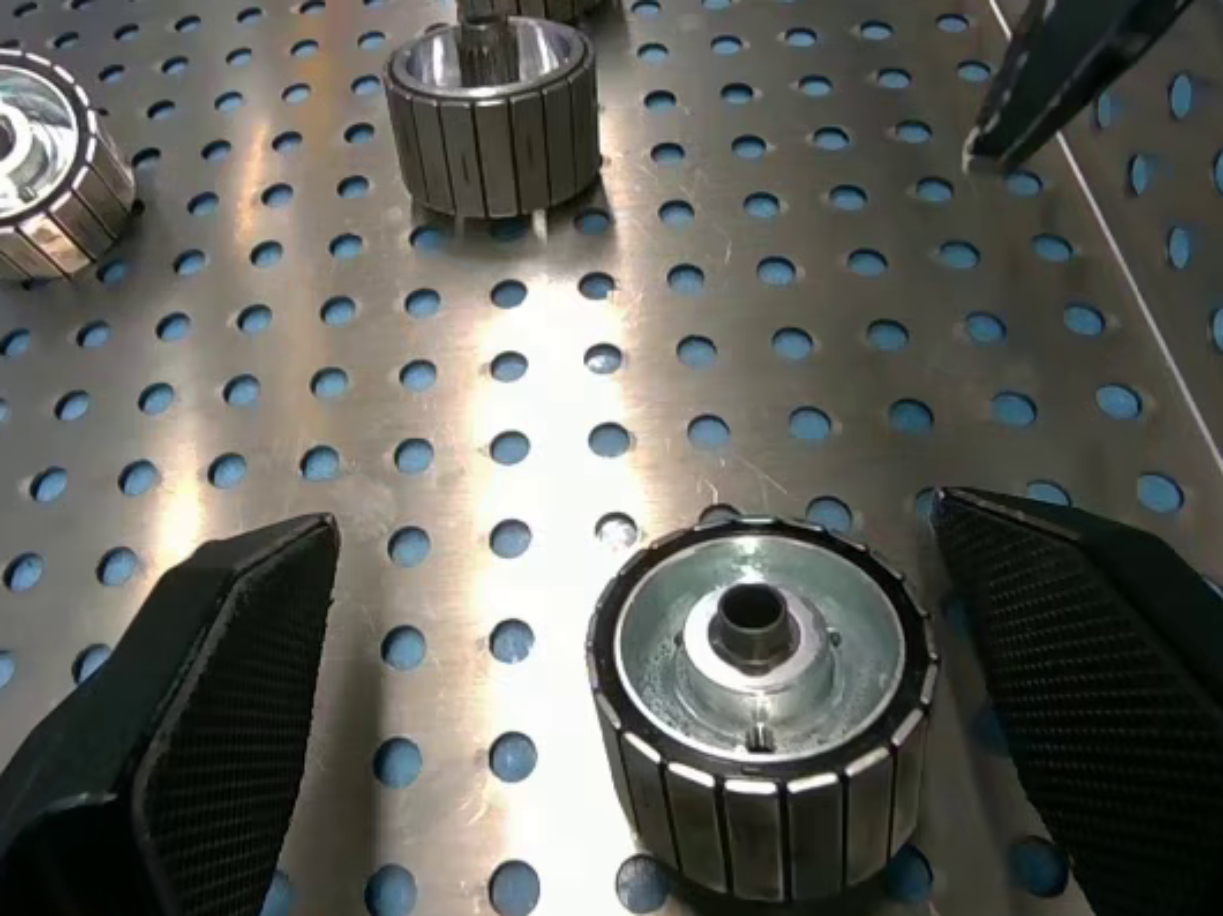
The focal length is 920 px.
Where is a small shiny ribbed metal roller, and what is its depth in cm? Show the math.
Pixel: (492, 95)
Endpoints: (393, 123), (596, 110)
Span in pixels = sqrt((596 - 393)^2 + (123 - 110)^2) = 203 px
Real span: about 3.3 cm
Depth = focal length * real span / span in pixels = 920 * 3.3 / 203 = 15.0 cm
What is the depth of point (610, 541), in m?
0.12
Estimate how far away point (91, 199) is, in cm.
15.5
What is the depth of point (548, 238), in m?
0.15
